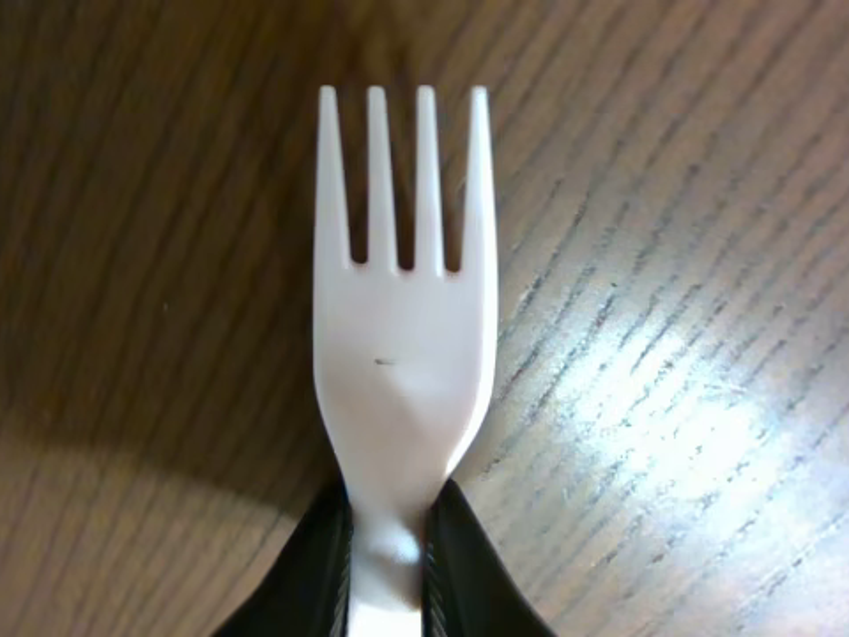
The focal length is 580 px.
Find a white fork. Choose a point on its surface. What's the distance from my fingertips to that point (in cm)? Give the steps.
Where the fingertips would meet: pixel (384, 527), depth ≈ 9.5 cm
White fork: pixel (404, 324), depth ≈ 7.8 cm
Ahead = object depth - fingertip depth = 7.8 - 9.5 = -1.7 cm
Right of the fingertips ≈ 0.3 cm
Down from the fingertips ≈ -3.4 cm
Distance = √(ahead² + right² + down²) = √((-1.7)² + 0.3² + (-3.4)²) = 3.8 cm
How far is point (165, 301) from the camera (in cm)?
8.1
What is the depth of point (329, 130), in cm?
7.1
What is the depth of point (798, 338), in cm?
8.2
